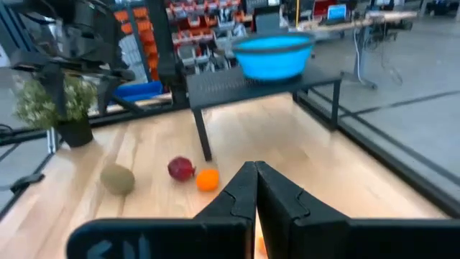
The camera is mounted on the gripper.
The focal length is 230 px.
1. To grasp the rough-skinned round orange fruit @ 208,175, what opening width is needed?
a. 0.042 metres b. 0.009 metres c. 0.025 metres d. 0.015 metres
a
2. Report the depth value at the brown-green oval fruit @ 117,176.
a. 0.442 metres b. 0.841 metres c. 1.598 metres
a
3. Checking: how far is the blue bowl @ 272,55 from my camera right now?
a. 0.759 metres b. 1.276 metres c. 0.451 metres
c
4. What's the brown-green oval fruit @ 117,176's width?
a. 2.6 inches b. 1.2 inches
a
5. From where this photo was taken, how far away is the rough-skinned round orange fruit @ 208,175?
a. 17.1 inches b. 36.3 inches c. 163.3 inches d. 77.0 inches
a
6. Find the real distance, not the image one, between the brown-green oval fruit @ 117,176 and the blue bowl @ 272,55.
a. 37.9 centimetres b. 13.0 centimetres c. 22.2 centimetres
a
